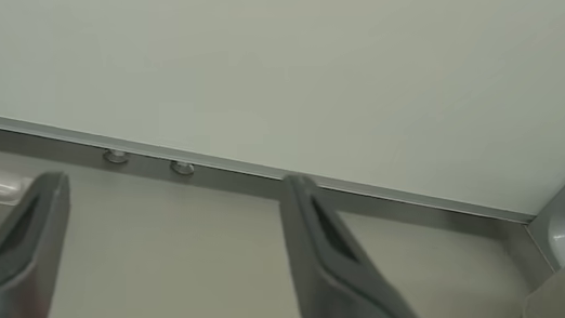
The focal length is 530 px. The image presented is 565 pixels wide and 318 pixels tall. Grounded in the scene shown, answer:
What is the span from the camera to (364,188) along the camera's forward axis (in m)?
0.822

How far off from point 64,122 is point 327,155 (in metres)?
0.362

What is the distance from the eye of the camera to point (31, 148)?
0.720 meters

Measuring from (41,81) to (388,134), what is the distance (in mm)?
458

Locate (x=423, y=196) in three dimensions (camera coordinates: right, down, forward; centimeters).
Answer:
(20.4, 5.5, 84.9)

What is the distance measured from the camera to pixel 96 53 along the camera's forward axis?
597mm

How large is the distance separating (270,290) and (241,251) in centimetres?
6.7

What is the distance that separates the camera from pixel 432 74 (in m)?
0.701

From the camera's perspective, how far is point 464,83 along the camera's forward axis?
2.366ft

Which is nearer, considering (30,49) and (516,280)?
(30,49)

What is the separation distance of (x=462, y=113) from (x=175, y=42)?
15.20 inches

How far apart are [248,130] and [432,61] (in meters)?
0.236

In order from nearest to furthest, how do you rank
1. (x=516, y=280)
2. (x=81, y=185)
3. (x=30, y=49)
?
(x=30, y=49) → (x=81, y=185) → (x=516, y=280)

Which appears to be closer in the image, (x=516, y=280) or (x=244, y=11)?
(x=244, y=11)

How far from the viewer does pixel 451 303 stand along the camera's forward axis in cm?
81.5

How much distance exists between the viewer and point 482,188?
858mm

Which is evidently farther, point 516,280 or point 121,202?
point 516,280

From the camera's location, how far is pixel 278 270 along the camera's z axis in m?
0.728

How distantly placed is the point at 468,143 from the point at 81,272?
0.542m

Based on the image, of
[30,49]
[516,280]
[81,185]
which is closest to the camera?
[30,49]

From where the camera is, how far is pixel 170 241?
69.5 cm

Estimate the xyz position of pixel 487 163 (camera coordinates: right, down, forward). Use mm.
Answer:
(282, 7, 824)

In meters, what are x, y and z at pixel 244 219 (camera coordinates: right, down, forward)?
(-0.055, 0.088, 0.781)
